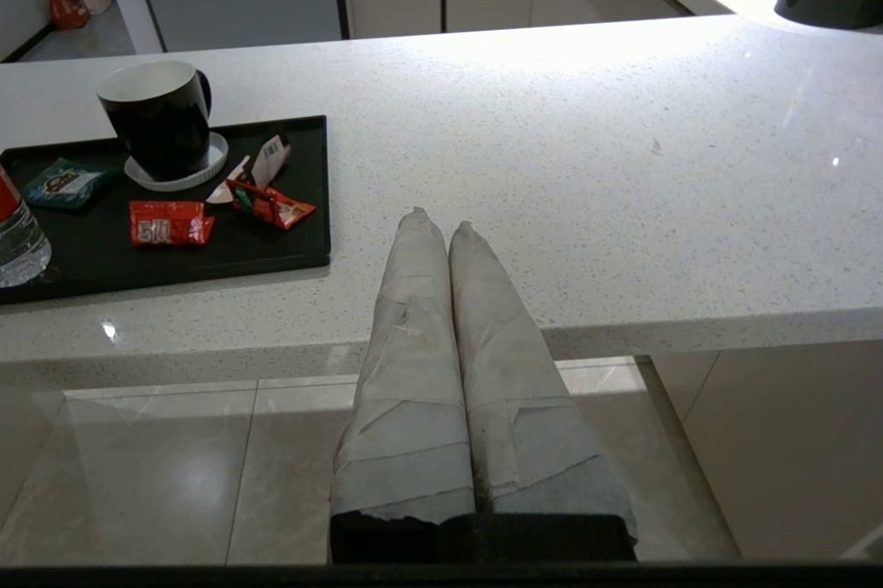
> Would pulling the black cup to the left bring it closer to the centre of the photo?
no
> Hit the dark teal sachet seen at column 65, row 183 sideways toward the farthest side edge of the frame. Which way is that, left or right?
right
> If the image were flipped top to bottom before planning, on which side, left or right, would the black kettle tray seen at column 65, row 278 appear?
left
